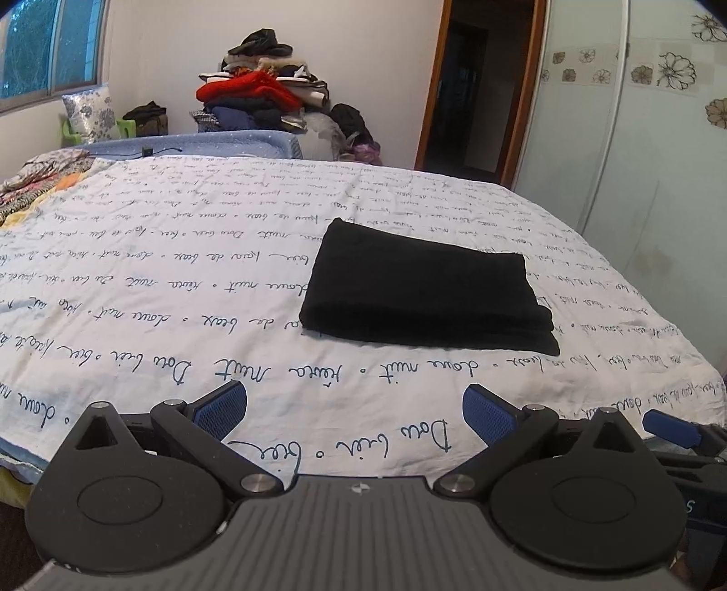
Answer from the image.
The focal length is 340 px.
the point at x=266, y=42 or the point at x=391, y=112 farther away	The point at x=391, y=112
the point at x=543, y=134 z distance from camera	1.3 meters
the point at x=221, y=63 vs the point at x=520, y=363 closest	The point at x=520, y=363
camera range to the point at x=130, y=127	1.8 meters
the point at x=218, y=136 camera depth	1.2 meters
